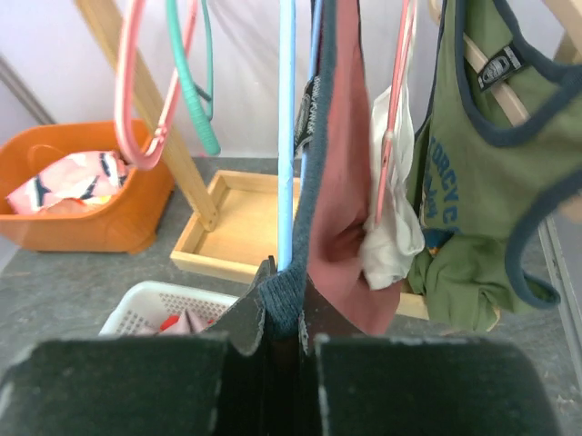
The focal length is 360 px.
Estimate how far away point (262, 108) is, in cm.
79.2
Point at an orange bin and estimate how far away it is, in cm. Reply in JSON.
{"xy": [122, 224], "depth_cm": 68.3}
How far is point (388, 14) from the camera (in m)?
0.584
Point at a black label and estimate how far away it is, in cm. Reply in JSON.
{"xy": [507, 61], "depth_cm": 33.2}
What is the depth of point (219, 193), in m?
0.798
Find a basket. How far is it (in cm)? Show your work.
Position in the image: (150, 302)
Opposite edges: (114, 311), (226, 294)
Size in pixels = sqrt((226 - 114)^2 + (311 - 294)^2) = 113 px
True size: about 18.3 cm
Distance from the camera = focal length * true size / size in pixels = 360 * 18.3 / 113 = 58.3 cm
